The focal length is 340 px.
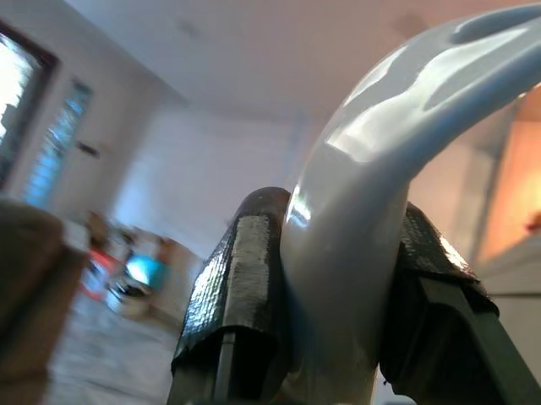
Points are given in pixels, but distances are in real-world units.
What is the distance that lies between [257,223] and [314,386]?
0.034 metres

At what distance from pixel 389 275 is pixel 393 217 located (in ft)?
0.038

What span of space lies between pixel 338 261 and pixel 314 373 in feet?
0.080

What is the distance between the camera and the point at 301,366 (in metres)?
0.064

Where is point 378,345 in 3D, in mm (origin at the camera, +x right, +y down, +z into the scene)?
(21, 29, 66)

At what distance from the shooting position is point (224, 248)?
0.064 m

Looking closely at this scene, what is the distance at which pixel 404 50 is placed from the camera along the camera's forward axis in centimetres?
6.6

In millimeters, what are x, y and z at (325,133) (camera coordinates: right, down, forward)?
(10, -12, 63)

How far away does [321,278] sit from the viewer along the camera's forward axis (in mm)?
58

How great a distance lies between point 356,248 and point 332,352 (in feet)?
0.073

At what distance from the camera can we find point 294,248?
0.060 m

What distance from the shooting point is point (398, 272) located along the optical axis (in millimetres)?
62

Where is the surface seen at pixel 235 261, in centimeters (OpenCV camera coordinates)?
(-0.6, 1.1, 5.9)

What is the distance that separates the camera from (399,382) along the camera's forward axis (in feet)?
0.210

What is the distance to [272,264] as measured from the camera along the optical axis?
0.197ft

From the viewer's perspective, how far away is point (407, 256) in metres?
0.062
